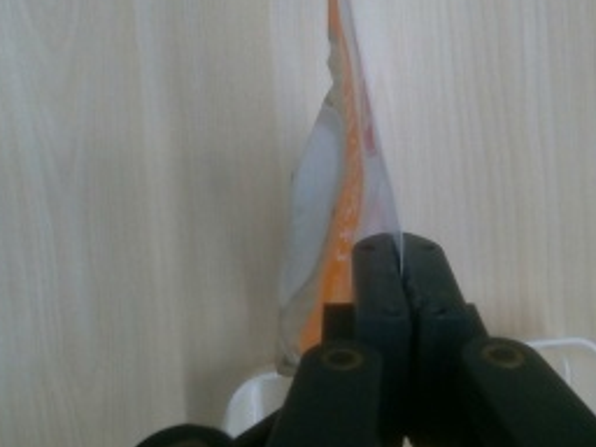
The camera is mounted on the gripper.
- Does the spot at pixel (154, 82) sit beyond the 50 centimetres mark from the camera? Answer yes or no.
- no
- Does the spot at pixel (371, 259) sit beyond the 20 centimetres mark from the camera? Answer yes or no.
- no
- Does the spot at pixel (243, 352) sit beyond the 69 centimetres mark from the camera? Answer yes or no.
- no
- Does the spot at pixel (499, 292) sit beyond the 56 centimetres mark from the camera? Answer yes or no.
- no
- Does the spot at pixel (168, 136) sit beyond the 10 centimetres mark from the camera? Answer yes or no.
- yes
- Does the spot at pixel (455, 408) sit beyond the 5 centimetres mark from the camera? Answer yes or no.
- yes
